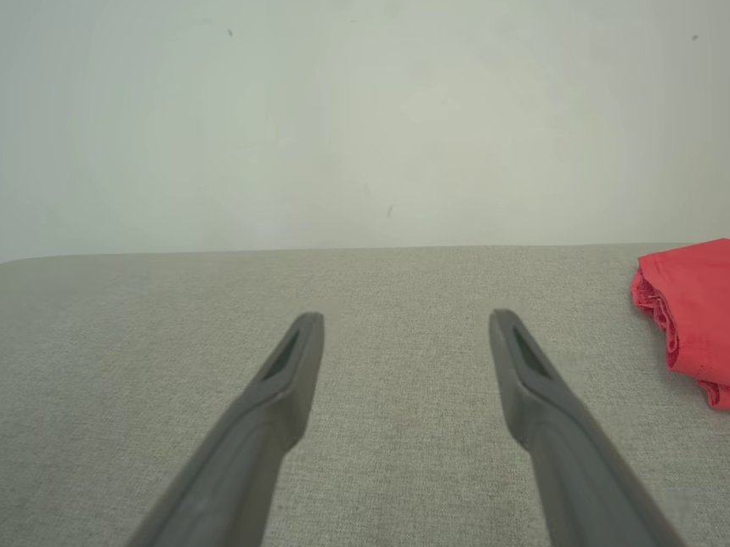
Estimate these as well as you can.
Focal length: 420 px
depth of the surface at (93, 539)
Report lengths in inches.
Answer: The surface at (93, 539) sits about 8.0 in away.
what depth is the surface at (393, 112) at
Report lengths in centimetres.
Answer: Looks like 57.0 cm.
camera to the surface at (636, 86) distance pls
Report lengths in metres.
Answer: About 0.481 m.
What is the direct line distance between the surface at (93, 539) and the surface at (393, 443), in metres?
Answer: Approximately 0.151 m.
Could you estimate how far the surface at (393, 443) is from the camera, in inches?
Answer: Estimated at 8.6 in.
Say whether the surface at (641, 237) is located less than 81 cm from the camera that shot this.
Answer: yep
